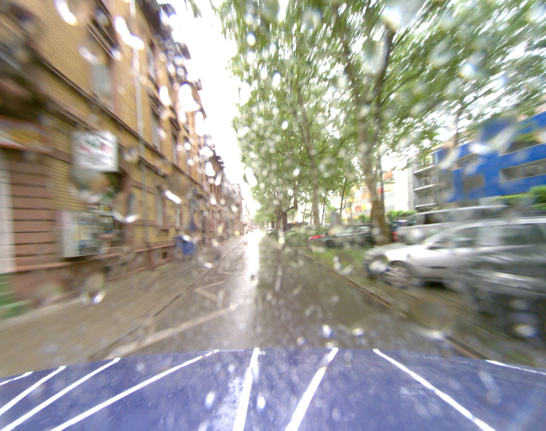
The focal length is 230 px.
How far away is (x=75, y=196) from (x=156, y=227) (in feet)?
15.4

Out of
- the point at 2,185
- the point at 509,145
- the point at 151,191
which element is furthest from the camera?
the point at 509,145

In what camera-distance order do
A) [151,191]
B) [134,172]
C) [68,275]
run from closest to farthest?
[68,275] → [134,172] → [151,191]

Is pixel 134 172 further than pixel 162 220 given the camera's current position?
No

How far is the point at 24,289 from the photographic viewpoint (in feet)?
13.3

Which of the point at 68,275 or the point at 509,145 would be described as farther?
the point at 509,145

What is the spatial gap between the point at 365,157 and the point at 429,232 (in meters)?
5.04

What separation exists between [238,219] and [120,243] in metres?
45.1

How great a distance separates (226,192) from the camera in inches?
1321

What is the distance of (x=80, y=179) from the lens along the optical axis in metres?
5.52

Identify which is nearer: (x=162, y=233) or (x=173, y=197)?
(x=162, y=233)

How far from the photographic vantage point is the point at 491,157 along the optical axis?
27.7 meters

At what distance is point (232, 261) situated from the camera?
40.3ft

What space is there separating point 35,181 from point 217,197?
21967mm

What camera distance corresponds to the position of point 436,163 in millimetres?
37689

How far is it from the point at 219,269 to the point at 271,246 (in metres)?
4.23

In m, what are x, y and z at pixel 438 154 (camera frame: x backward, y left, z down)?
(-37.43, -24.50, -8.92)

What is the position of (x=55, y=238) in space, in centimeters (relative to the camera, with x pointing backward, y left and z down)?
(-457, 462, 49)

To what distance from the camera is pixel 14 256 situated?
4019 millimetres

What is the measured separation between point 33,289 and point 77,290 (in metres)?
0.95

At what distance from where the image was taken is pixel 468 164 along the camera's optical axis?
30339mm

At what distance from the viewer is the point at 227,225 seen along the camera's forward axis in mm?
32928

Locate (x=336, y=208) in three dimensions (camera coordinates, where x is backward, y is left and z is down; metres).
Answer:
(-79.72, -20.77, -2.05)
